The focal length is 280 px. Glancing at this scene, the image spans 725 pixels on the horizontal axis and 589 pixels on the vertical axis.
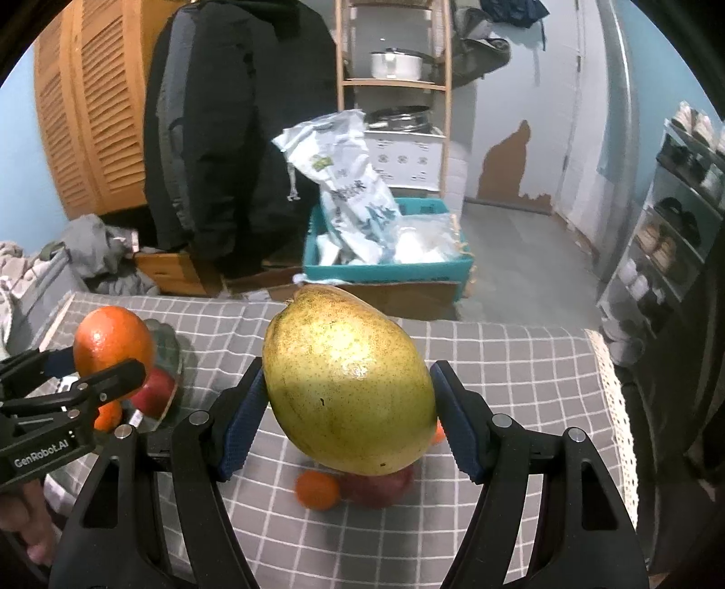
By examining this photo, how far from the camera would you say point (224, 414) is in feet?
0.233

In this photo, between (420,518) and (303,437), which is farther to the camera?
(420,518)

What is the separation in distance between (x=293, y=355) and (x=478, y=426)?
5.9 centimetres

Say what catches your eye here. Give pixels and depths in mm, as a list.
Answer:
- mango (349, 385): 77 mm
- plate (170, 349): 344 mm
- dark red fruit (385, 487): 212 mm
- small tangerine (317, 490): 220 mm
- orange (113, 340): 119 mm
- apple (157, 392): 275 mm

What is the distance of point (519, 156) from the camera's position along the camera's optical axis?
128.6cm

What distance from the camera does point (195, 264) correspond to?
85.9cm

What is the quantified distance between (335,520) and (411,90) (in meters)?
1.160

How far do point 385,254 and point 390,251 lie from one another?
0.043 ft

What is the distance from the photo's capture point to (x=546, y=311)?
89.6 centimetres

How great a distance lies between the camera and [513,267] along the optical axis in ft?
3.598

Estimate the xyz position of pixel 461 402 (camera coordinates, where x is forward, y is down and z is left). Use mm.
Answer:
(77, 34, -34)

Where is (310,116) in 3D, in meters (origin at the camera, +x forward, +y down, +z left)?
(0.570, -0.425, 0.096)

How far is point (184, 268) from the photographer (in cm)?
86.4

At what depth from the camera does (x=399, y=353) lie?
0.085 metres

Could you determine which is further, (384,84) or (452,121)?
(452,121)

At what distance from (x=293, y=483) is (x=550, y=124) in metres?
1.903

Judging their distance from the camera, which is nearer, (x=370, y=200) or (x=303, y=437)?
(x=303, y=437)

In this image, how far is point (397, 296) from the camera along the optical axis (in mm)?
591
